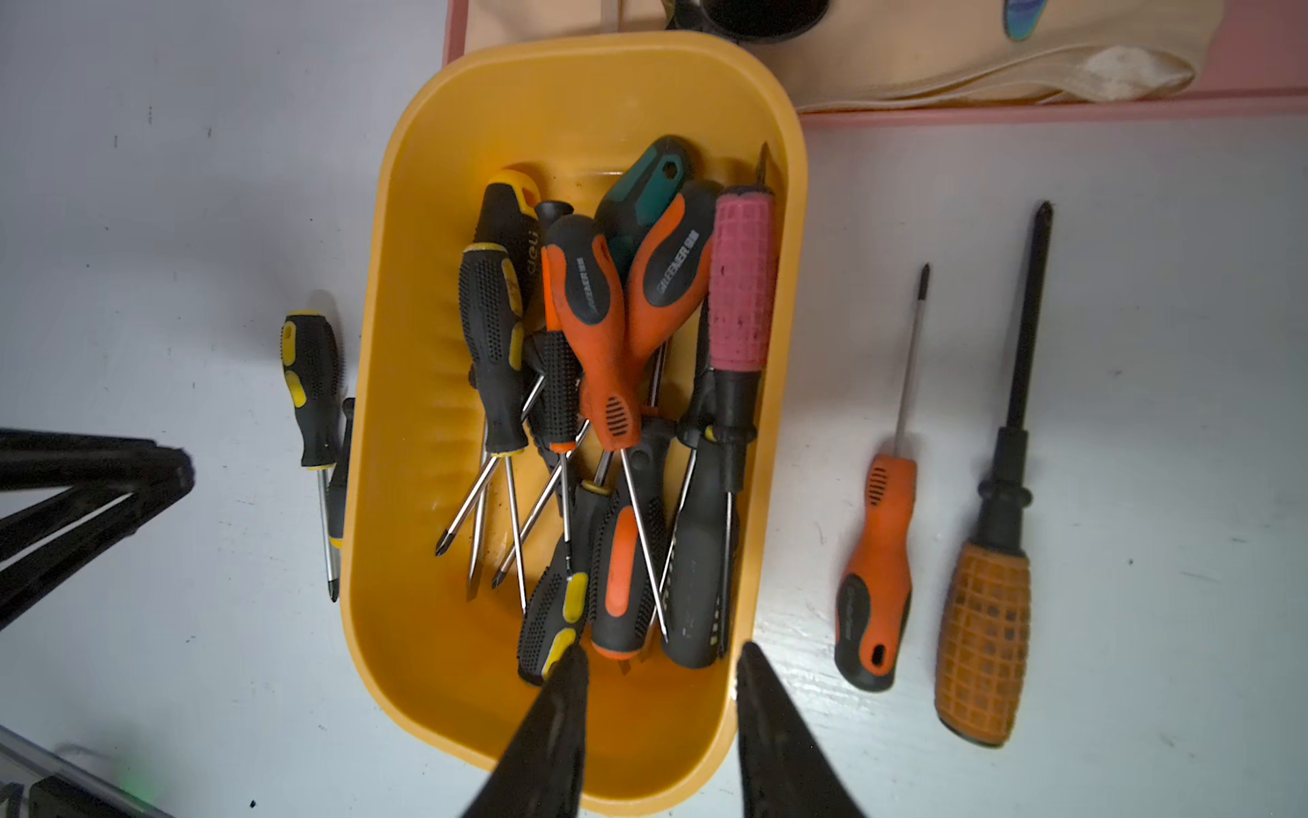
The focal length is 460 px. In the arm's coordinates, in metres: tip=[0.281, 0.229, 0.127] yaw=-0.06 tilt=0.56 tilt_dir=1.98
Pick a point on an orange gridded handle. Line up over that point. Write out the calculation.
Orange gridded handle: pixel (985, 636)
Where the gripper would land: (718, 553)
Offset right in the image ≈ 0.093 m
Offset up in the image ≈ -0.022 m
Image right, in the arm's axes = (cos(yaw), sin(yaw)) = (cos(-0.06), sin(-0.06)) = (0.998, -0.060)
Image up, in the arm's axes = (-sin(yaw), cos(yaw)) = (0.060, 0.998)
Move = offset right × image right + offset up × image up = 0.093 × (0.998, -0.060) + (-0.022) × (0.060, 0.998) = (0.091, -0.028) m
Target = tip + move = (0.281, 0.229) + (0.091, -0.028) = (0.372, 0.201) m
Distance to move = √(0.091² + (-0.028)²) = 0.095 m
Lined up before moving (within 0.02 m)? 0.095 ≥ 0.02, so no
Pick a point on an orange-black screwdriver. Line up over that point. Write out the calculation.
Orange-black screwdriver: pixel (879, 565)
Where the gripper would land: (718, 553)
Offset right in the image ≈ 0.059 m
Offset up in the image ≈ -0.002 m
Image right, in the arm's axes = (cos(yaw), sin(yaw)) = (cos(-0.06), sin(-0.06)) = (0.998, -0.060)
Image up, in the arm's axes = (-sin(yaw), cos(yaw)) = (0.060, 0.998)
Move = offset right × image right + offset up × image up = 0.059 × (0.998, -0.060) + (-0.002) × (0.060, 0.998) = (0.059, -0.006) m
Target = tip + move = (0.281, 0.229) + (0.059, -0.006) = (0.340, 0.223) m
Distance to move = √(0.059² + (-0.006)²) = 0.059 m
Lined up before moving (within 0.02 m)? 0.059 ≥ 0.02, so no
